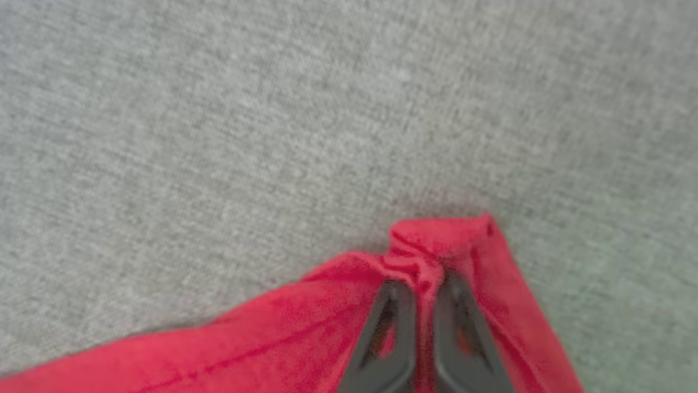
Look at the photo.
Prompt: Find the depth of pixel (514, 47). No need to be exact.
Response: 10 centimeters.

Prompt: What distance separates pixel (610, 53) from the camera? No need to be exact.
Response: 10 centimeters.

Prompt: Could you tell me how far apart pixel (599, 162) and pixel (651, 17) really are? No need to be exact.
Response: 3 centimeters.

